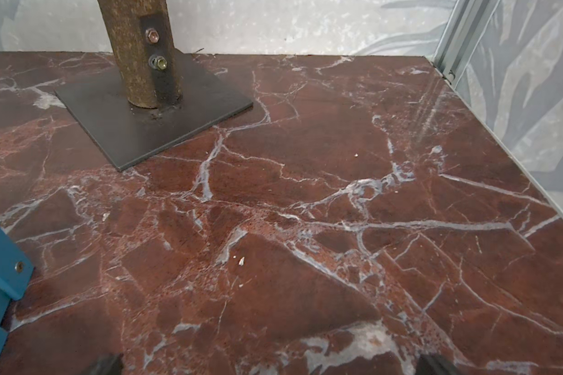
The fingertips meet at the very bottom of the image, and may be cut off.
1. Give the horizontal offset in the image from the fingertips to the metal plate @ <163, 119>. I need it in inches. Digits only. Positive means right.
-4.0
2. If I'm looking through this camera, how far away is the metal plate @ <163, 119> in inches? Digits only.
11.3
